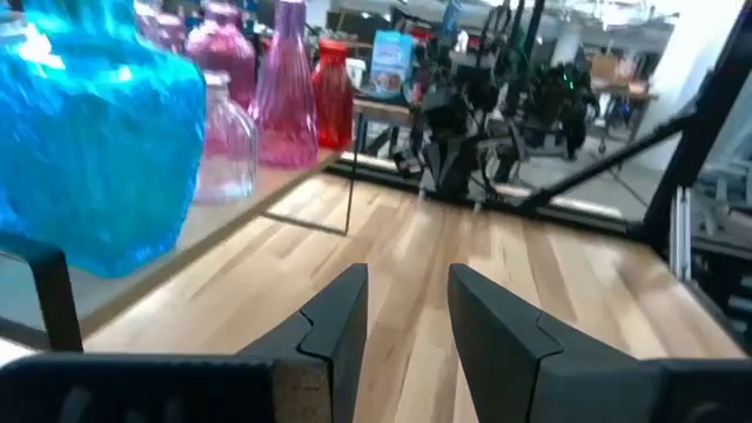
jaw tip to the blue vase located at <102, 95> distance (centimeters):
12.8
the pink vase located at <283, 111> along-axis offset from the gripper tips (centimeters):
25.0
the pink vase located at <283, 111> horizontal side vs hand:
left
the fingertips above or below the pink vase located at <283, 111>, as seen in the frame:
below
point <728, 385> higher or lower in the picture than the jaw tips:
lower
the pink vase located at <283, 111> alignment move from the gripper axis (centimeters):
9.5 to the left and 2.7 up
